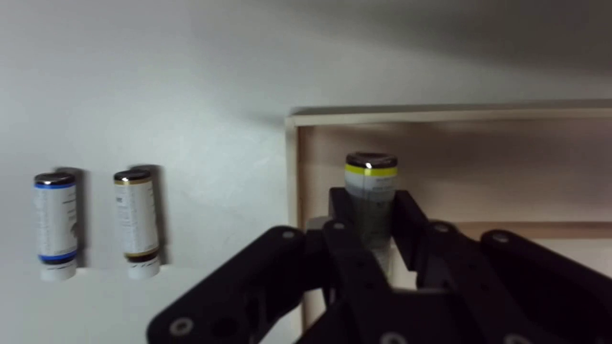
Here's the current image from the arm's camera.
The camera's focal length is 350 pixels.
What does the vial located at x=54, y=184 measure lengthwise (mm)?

81 mm

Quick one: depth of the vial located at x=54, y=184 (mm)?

244 mm

